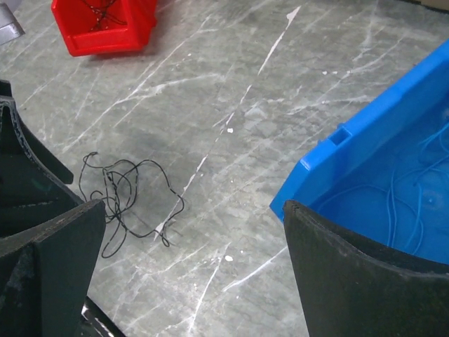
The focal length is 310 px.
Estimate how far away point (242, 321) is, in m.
0.30
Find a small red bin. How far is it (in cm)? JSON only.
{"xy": [129, 22], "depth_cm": 38.1}
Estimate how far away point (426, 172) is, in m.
0.28
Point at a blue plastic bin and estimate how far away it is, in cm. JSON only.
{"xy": [396, 177], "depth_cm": 28.1}
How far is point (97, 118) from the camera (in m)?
0.43
